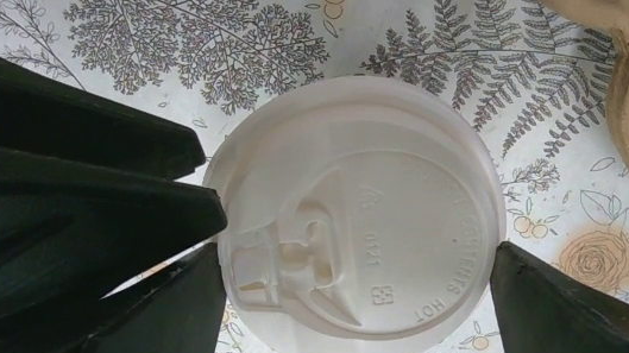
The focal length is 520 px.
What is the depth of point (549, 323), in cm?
10.3
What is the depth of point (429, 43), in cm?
23.8
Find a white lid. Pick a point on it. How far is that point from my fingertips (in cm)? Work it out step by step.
Where the fingertips would meet: pixel (357, 249), depth ≈ 14.9 cm
White lid: pixel (353, 177), depth ≈ 13.3 cm
Ahead = object depth - fingertip depth = 13.3 - 14.9 = -1.6 cm
Right of the fingertips ≈ -0.1 cm
Down from the fingertips ≈ -2.1 cm
Distance = √(ahead² + right² + down²) = √((-1.6)² + (-0.1)² + (-2.1)²) = 2.6 cm
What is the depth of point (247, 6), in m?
0.233
